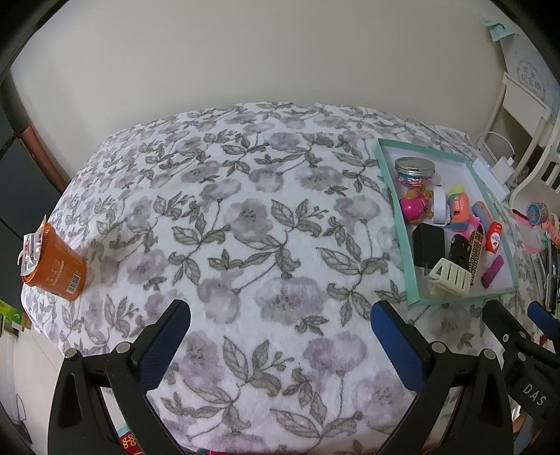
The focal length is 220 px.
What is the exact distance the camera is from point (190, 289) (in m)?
0.251

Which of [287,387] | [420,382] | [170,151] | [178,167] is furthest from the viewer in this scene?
[170,151]

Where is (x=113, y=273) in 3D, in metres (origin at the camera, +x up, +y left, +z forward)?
(-0.053, 0.266, 0.269)

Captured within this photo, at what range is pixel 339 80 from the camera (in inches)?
16.54

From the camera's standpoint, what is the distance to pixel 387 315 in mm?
93

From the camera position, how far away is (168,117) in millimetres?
529

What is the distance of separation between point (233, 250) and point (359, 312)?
0.173 metres

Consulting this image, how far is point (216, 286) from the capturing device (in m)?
0.251

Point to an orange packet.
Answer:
(52, 265)

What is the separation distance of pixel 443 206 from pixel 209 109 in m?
0.603

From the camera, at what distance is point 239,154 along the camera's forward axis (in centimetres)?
37.6

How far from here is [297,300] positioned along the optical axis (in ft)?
0.773

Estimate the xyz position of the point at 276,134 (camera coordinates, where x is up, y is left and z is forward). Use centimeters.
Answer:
(21.3, 0.5, 39.7)

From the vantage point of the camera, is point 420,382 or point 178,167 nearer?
point 420,382

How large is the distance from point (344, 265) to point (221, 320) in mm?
159

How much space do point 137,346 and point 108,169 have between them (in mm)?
602

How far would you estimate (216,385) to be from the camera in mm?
189

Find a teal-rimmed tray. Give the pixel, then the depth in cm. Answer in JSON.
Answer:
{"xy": [395, 207], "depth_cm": 26.6}

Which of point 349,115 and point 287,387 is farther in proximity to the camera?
point 349,115
